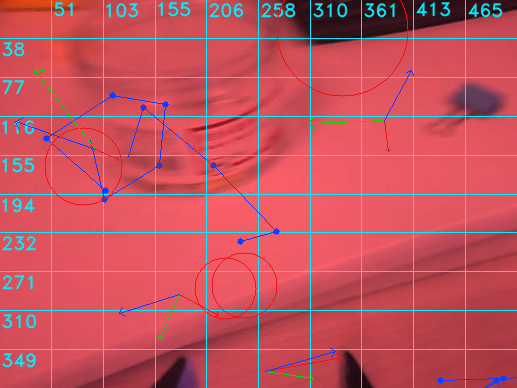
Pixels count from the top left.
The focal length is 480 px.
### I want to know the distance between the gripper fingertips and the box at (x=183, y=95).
141 millimeters.

